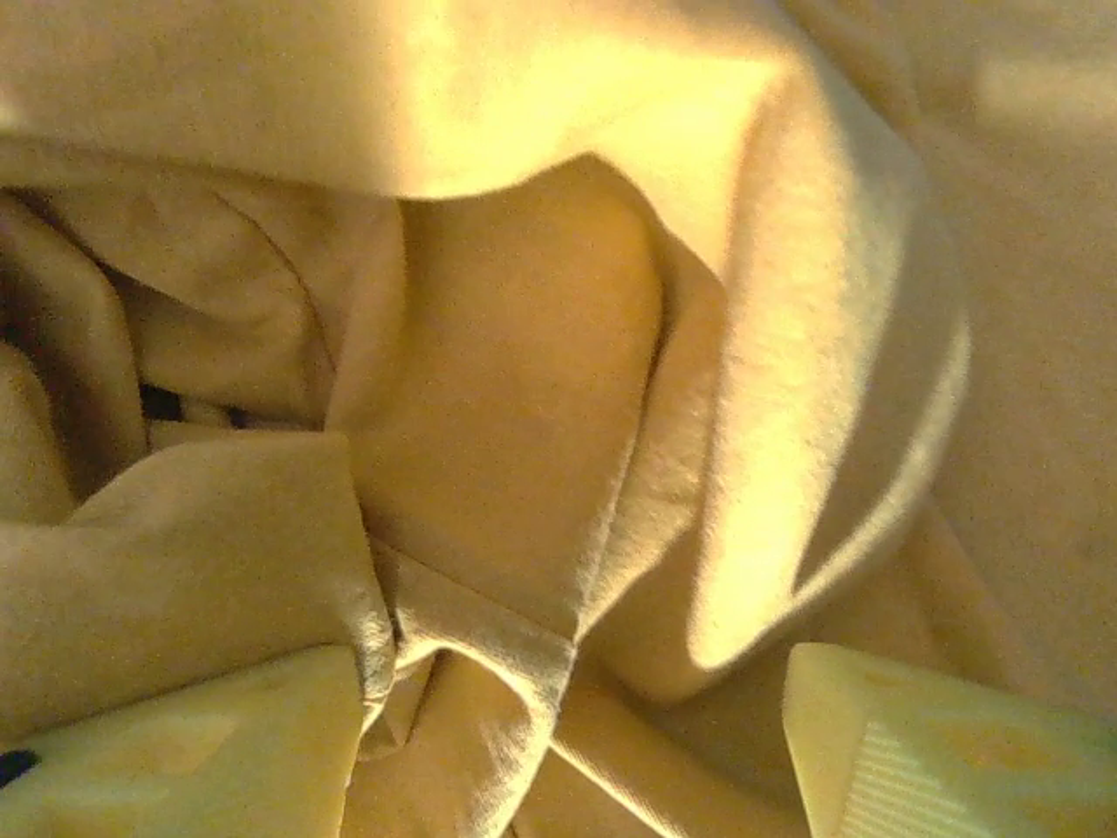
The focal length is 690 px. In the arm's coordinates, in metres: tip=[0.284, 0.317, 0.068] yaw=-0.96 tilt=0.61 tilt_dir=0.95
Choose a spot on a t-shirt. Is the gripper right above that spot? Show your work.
T-shirt: pixel (524, 350)
Where the gripper would land: (576, 674)
Error right in the picture ≈ -0.008 m
Error up in the picture ≈ 0.047 m
Picture right, in the arm's axes = (cos(yaw), sin(yaw)) = (cos(-0.96), sin(-0.96)) = (0.574, -0.819)
Picture up, in the arm's axes = (-sin(yaw), cos(yaw)) = (0.819, 0.574)
Move = error right × picture right + error up × picture up = -0.008 × (0.574, -0.819) + 0.047 × (0.819, 0.574) = (0.034, 0.034) m
Target = tip + move = (0.284, 0.317) + (0.034, 0.034) = (0.318, 0.351) m
Length of the move = √(0.034² + 0.034²) = 0.048 m
Lined up (within 0.02 m)? 0.048 ≥ 0.02, so no
